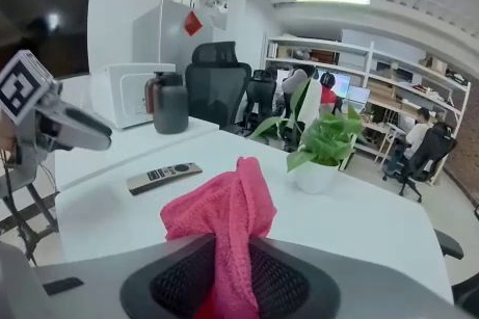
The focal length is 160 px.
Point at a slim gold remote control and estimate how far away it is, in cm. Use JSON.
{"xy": [163, 175], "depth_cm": 32.9}
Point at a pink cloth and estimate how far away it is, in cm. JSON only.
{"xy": [223, 237], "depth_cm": 10.2}
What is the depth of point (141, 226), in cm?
22.9
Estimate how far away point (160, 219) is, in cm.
24.7
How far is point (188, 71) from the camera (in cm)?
107.5
